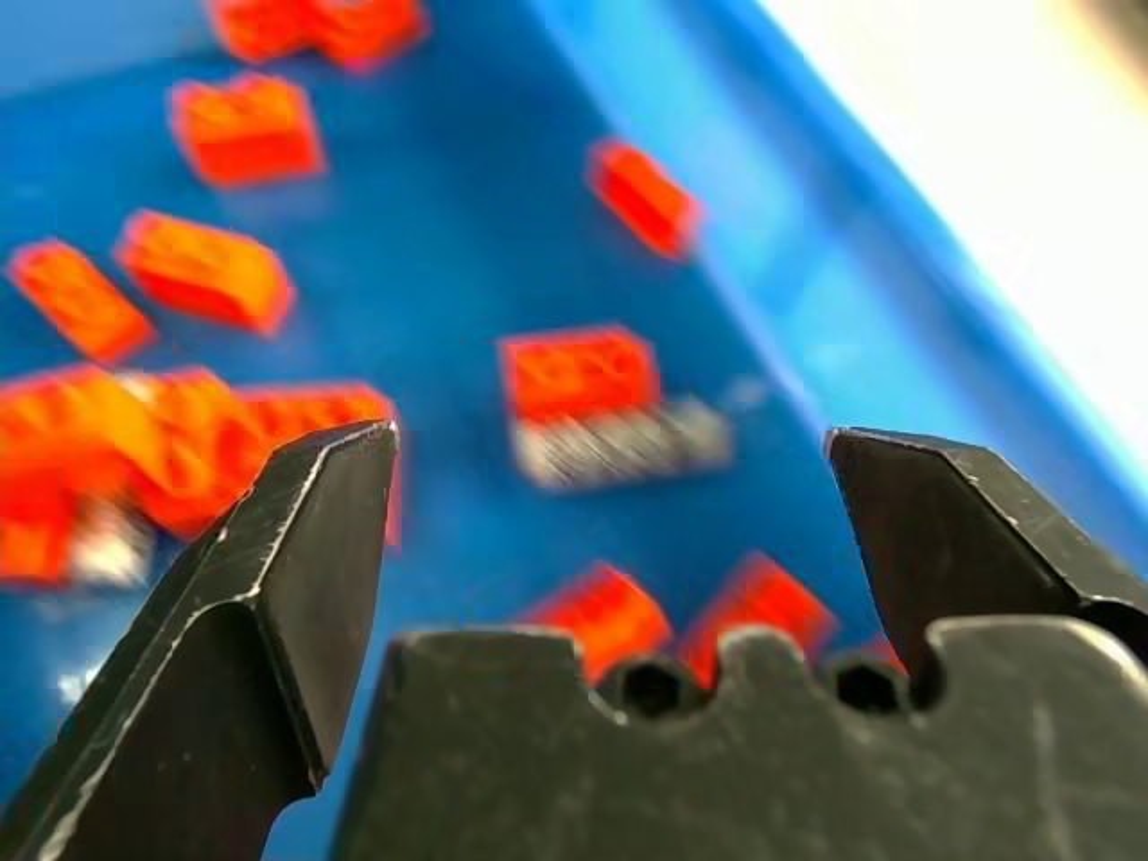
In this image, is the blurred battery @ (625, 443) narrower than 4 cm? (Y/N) Y.
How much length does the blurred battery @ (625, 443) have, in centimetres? About 5.3 cm.
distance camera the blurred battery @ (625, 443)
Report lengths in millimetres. About 172 mm.
